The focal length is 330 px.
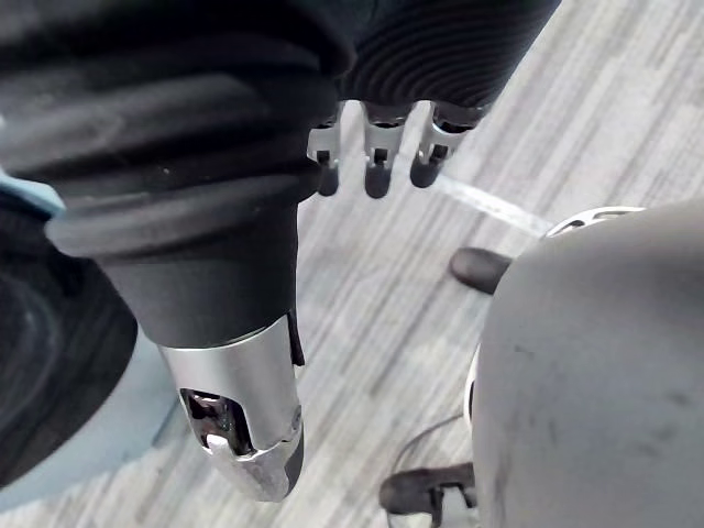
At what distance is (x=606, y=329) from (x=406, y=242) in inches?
19.72

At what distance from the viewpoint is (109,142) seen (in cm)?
4.5

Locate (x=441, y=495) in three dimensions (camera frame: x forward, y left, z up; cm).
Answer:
(51.9, -15.5, -34.3)

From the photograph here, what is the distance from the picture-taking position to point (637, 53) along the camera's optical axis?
20.34 inches

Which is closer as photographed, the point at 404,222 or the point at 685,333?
the point at 685,333

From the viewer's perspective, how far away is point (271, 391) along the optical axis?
0.263 ft

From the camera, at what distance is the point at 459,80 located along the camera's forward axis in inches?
3.44

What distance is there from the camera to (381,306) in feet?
2.00

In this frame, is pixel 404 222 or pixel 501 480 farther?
pixel 404 222

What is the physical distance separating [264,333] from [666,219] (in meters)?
0.17

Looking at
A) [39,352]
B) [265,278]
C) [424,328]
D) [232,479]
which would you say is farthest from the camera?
[424,328]

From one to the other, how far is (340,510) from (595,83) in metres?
0.84

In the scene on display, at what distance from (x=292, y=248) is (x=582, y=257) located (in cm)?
14.1

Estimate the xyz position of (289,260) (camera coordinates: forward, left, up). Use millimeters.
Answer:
(72, 11, 3)

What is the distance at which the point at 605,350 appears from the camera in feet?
0.36

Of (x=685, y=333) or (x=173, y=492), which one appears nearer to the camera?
(x=685, y=333)

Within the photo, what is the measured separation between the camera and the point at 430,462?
55.5 cm

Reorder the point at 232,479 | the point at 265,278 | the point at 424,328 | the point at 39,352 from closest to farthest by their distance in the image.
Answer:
the point at 265,278 < the point at 232,479 < the point at 39,352 < the point at 424,328

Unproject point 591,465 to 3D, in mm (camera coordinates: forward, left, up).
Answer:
(97, -73, -56)

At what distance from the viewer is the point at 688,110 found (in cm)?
48.7

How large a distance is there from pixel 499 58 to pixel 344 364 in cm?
58.5

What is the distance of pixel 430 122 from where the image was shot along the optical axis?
12.6cm

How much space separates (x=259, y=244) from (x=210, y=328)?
0.02 metres
